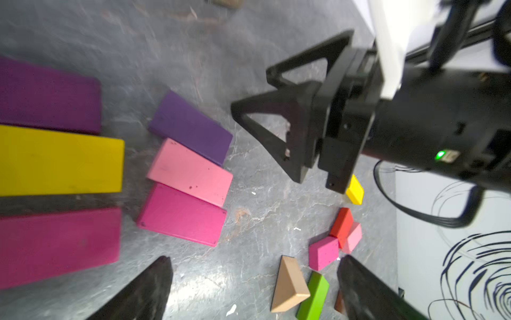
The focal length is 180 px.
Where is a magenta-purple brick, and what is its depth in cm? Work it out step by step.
Position in the image: (49, 96)
Edge pixels: (46, 129), (53, 69)
Apparent size = sqrt((53 - 46)^2 + (129 - 69)^2) = 60 px
True size: about 2.9 cm
Depth = focal length * true size / apparent size = 180 * 2.9 / 60 = 8.7 cm
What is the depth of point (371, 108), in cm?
8.2
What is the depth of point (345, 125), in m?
0.09
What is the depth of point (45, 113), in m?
0.09
